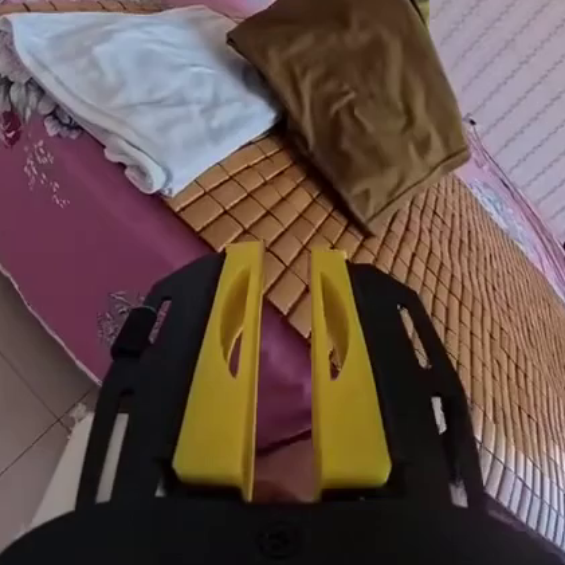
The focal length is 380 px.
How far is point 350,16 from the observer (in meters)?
0.338

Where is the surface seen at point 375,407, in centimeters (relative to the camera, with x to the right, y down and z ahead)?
(1.9, 2.6, 7.4)

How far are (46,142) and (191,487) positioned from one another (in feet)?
0.984

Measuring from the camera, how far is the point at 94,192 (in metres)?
0.260

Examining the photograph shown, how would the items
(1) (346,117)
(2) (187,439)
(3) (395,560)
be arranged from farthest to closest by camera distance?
(1) (346,117), (2) (187,439), (3) (395,560)

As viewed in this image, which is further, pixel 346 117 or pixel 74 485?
pixel 346 117

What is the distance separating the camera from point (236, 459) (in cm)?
6.5

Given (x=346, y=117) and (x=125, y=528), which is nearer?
(x=125, y=528)

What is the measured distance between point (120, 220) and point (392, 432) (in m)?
0.251

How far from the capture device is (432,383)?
78 mm

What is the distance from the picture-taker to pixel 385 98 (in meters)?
0.360

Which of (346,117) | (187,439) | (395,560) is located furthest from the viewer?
(346,117)

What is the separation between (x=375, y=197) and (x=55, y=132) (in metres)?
0.302

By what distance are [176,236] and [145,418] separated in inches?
7.94

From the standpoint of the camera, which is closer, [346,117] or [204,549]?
[204,549]

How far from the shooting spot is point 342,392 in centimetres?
7.7

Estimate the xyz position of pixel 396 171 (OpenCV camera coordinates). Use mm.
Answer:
(119, -115, 371)

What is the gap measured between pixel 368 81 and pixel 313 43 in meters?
0.073

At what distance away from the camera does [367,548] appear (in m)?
0.048

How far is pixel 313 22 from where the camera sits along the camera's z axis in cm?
34.8

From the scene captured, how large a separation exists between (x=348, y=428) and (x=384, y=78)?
385 millimetres

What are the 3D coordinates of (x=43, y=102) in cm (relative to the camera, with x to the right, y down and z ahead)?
(-19.1, -13.6, 24.2)

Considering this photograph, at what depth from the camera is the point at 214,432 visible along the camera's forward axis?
0.228 feet
